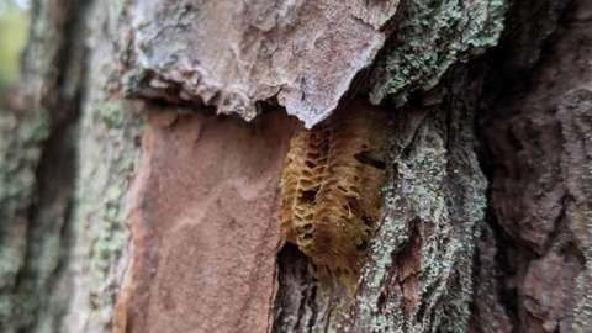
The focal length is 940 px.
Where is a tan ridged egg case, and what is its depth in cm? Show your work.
Pixel: (336, 189)
Endpoints: (320, 278), (352, 104)
Apparent size = sqrt((352 - 320)^2 + (278 - 104)^2) = 177 px
True size ≈ 2.5 cm
Distance from the camera = focal length * true size / apparent size = 940 * 2.5 / 177 = 13.3 cm
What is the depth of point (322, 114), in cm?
12.8
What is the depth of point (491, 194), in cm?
14.3
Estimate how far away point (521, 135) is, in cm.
13.9
